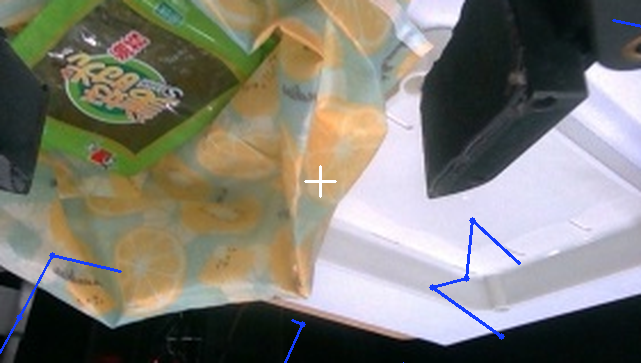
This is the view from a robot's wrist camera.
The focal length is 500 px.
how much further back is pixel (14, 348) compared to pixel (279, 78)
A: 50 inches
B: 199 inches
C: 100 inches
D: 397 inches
A
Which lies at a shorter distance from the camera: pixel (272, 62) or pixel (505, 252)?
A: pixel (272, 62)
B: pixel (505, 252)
A
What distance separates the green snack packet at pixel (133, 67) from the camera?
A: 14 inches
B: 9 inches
B
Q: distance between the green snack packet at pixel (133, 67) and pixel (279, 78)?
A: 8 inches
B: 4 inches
B
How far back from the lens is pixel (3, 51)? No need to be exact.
3 inches
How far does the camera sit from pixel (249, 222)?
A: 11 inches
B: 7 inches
A
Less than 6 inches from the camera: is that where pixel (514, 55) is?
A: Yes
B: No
A
